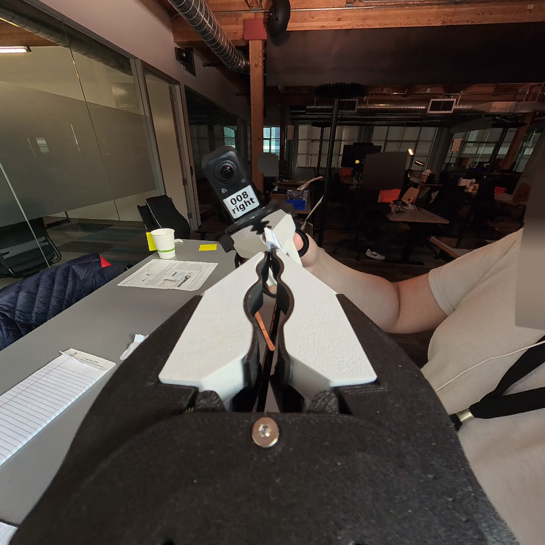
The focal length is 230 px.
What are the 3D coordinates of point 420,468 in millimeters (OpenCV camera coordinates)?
(29, 38, 45)

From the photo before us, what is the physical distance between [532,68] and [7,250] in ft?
21.245

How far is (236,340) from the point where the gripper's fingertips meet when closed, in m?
0.086

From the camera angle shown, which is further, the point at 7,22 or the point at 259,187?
the point at 259,187

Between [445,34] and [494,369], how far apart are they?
4718mm

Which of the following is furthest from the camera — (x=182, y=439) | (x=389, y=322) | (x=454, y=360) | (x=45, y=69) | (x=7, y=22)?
(x=45, y=69)

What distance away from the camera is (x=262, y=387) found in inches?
17.50

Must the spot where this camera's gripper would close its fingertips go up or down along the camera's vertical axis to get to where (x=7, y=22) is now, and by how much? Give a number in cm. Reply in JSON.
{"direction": "up", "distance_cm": 172.9}

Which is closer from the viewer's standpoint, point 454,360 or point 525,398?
point 525,398

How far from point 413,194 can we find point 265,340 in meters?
4.016

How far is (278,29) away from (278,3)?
0.221 m

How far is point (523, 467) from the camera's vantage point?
0.703 ft

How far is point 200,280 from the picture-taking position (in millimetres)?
803

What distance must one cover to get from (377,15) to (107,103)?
357.0 centimetres

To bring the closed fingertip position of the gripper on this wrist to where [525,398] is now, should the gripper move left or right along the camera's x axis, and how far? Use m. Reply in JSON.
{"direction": "right", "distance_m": 0.254}

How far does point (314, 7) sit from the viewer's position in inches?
120.18

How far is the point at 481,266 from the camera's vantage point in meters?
0.350

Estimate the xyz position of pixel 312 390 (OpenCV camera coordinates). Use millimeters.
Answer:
(12, 36, 69)

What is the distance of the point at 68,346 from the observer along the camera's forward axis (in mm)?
521

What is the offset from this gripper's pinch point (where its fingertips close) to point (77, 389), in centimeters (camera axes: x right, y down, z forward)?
(-36.2, 23.1, 27.3)

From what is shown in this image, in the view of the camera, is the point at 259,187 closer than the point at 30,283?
No

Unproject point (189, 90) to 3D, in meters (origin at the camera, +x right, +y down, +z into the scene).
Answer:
(-1.444, -3.155, 3.962)

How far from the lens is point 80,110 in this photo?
2148 mm

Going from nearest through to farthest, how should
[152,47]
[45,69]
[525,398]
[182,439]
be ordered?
[182,439] < [525,398] < [45,69] < [152,47]

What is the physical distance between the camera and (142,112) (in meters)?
2.974

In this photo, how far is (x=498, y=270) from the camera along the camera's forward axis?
1.057ft

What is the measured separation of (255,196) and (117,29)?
12.040ft
